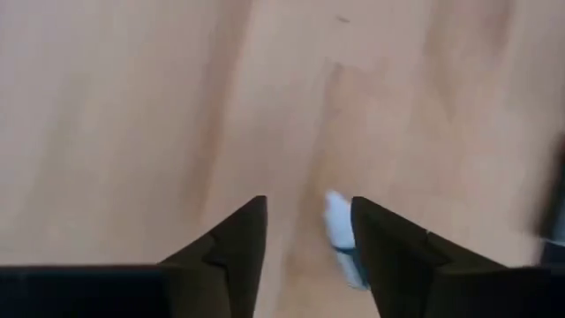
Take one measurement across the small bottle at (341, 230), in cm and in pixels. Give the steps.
Actual size ≈ 5.4 cm
Edges: (332, 191), (354, 287)
Size in the image = √((354 - 332)² + (287 - 191)²) = 98 px
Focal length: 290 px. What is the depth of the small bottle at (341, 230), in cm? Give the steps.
Depth = focal length × actual size / size in the image = 290 × 5.4 / 98 = 16.0 cm
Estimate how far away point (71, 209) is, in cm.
13.0
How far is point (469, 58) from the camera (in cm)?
15.6
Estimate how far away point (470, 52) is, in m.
0.156
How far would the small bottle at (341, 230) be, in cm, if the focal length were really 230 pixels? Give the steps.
Depth = focal length × actual size / size in the image = 230 × 5.4 / 98 = 12.7 cm
